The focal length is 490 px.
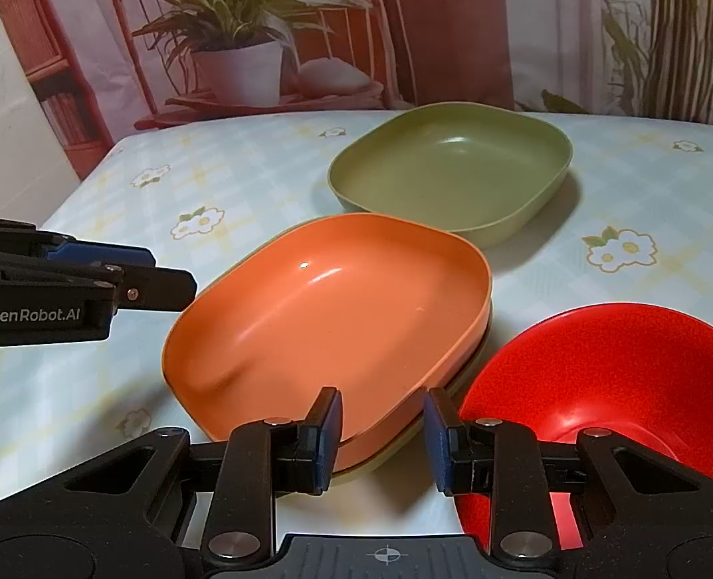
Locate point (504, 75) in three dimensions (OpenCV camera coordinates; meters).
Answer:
(0.154, -0.227, 0.475)

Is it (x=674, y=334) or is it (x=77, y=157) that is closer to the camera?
(x=674, y=334)

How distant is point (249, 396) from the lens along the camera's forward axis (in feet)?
0.712

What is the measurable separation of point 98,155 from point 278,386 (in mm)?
819

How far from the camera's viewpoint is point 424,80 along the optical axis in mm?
518

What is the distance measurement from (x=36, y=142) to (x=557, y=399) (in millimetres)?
1086

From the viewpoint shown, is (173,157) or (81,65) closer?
(173,157)

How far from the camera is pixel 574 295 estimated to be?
9.97 inches

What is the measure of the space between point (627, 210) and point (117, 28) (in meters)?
0.699

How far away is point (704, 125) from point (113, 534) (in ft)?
1.621

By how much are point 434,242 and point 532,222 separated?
10.4 centimetres

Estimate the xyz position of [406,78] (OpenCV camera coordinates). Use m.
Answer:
(0.054, -0.239, 0.524)

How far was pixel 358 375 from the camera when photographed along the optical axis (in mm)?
217

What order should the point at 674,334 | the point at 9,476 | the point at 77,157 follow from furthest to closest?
1. the point at 77,157
2. the point at 9,476
3. the point at 674,334

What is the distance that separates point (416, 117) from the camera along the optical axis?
0.376 meters

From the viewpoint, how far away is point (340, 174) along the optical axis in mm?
339

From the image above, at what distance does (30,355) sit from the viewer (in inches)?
12.83

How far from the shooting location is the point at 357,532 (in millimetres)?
187

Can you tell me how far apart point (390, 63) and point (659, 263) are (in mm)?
382

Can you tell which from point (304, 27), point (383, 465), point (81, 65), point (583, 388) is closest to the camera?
point (583, 388)

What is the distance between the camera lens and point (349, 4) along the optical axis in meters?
0.473

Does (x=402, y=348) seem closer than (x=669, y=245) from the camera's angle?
Yes

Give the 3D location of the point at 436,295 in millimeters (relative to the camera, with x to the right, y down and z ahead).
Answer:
(38, 3, 234)
